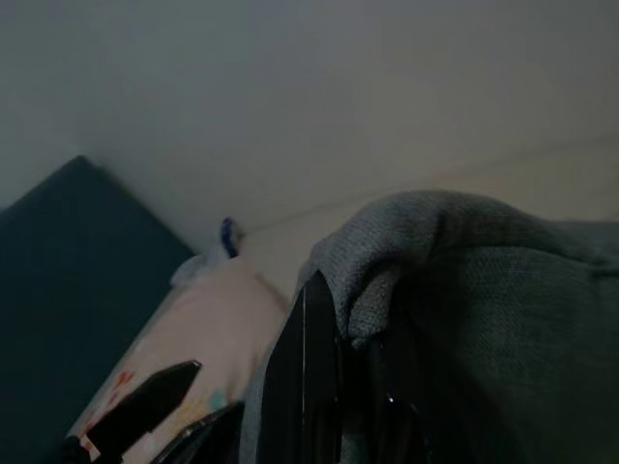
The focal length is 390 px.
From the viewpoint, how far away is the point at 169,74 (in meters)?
0.86

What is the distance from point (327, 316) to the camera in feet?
0.26

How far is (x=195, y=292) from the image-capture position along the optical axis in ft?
3.43

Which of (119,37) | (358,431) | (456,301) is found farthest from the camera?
(119,37)

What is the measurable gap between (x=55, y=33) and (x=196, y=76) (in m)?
0.33

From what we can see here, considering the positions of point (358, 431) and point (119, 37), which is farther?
point (119, 37)

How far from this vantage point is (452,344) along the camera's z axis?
101 millimetres

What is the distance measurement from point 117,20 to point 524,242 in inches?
37.68

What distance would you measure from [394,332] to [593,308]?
7.2 centimetres

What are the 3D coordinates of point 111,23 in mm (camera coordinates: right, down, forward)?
(-420, -430, 827)

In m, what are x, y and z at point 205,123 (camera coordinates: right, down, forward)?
(-0.241, -0.239, 0.901)

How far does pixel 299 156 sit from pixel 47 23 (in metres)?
0.61

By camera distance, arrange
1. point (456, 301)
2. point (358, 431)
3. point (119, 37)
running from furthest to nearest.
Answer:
1. point (119, 37)
2. point (456, 301)
3. point (358, 431)

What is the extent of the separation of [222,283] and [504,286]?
922 mm

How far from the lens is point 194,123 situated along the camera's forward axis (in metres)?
0.91

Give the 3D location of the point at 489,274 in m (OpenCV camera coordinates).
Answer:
(0.046, 0.012, 0.102)

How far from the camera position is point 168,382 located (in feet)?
0.85

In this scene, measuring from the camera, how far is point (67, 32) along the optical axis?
2.822 feet

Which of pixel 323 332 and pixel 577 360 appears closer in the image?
pixel 323 332

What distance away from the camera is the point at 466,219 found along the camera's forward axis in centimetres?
9.4

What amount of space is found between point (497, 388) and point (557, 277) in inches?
1.32

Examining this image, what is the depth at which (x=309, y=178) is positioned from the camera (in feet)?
2.96

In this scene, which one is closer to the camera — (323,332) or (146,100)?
(323,332)
